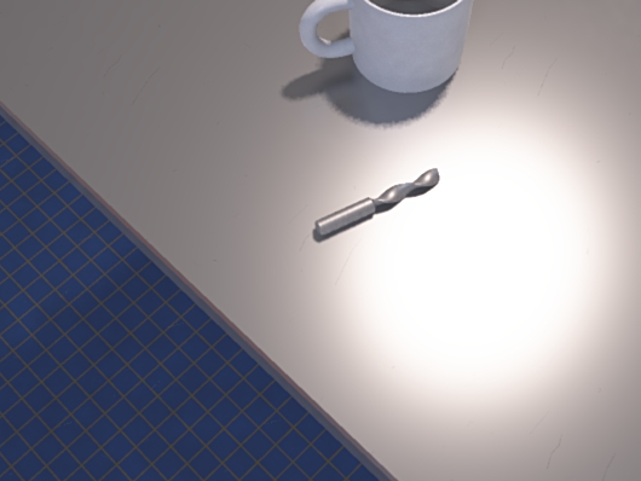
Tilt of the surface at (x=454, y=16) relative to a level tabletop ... 90 deg
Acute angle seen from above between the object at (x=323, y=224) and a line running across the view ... 26 deg
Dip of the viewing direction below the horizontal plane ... 62 deg
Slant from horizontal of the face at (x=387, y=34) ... 90 deg
